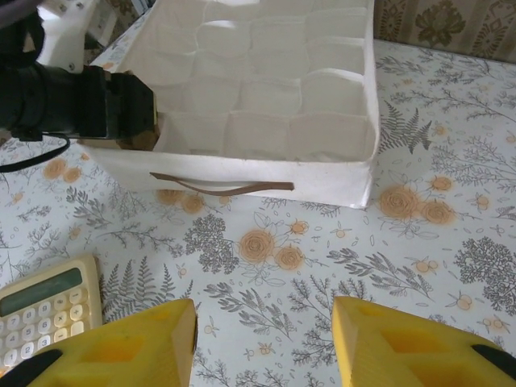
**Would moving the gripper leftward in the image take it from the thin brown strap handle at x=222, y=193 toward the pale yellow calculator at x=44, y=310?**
yes

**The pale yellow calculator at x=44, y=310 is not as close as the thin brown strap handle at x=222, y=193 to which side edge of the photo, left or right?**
right

